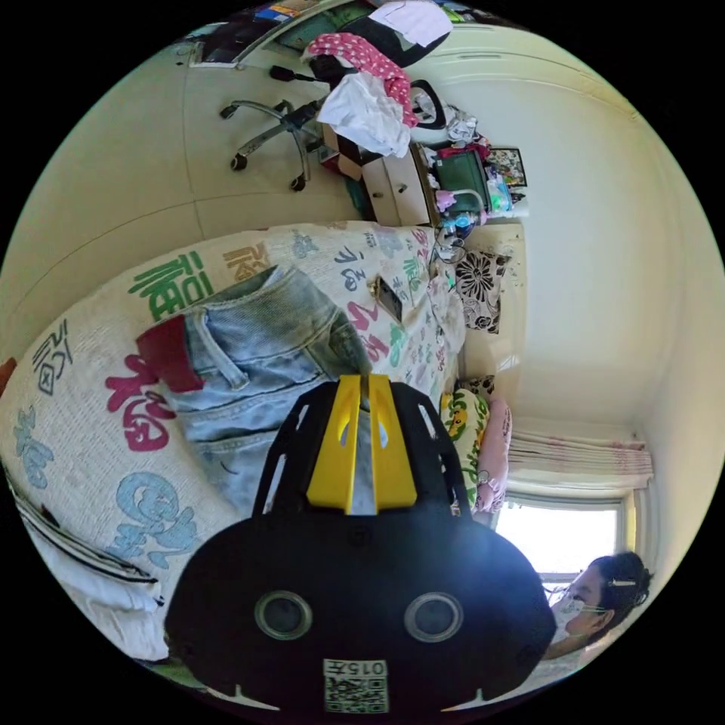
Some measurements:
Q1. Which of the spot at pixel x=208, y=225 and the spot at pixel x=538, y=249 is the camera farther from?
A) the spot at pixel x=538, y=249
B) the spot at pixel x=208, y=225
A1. A) the spot at pixel x=538, y=249

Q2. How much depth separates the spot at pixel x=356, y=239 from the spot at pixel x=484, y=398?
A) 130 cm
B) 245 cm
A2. A) 130 cm

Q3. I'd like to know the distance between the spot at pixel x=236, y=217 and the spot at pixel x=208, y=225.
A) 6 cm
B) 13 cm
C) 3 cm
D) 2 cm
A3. B) 13 cm

